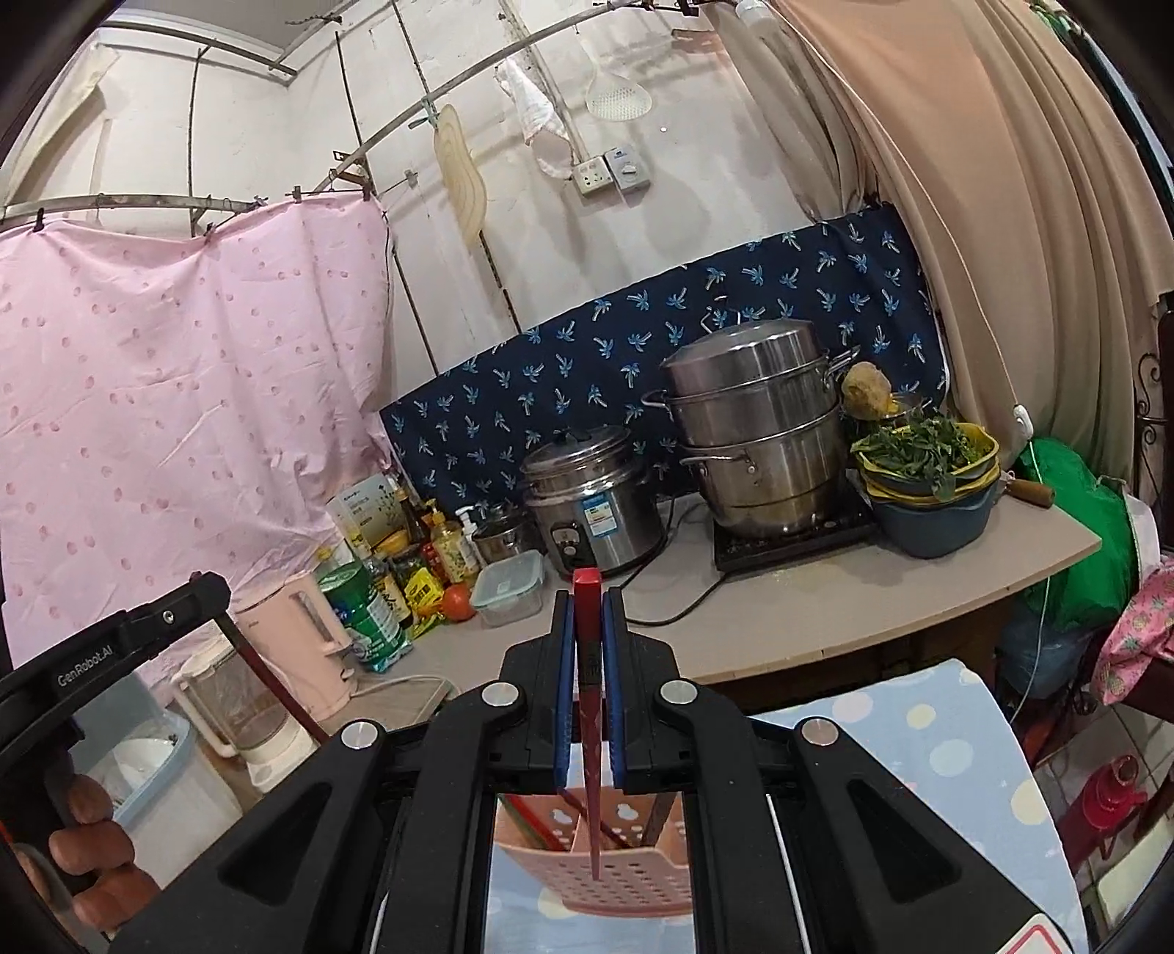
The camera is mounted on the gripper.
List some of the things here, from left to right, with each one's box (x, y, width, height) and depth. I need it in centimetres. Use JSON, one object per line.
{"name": "red tomato", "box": [440, 583, 35, 39], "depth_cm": 91.1}
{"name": "clear plastic container", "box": [470, 551, 74, 76], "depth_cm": 83.4}
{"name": "silver rice cooker", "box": [521, 425, 144, 153], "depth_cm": 82.6}
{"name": "stainless steel steamer pot", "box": [641, 352, 213, 95], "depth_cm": 60.9}
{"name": "stainless steel steamer pot", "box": [661, 319, 163, 79], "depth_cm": 59.3}
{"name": "stainless steel steamer pot", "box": [681, 405, 166, 132], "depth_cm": 64.4}
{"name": "green leafy vegetable", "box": [852, 417, 138, 83], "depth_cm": 46.4}
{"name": "blue plastic basin", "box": [872, 480, 130, 78], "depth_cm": 49.1}

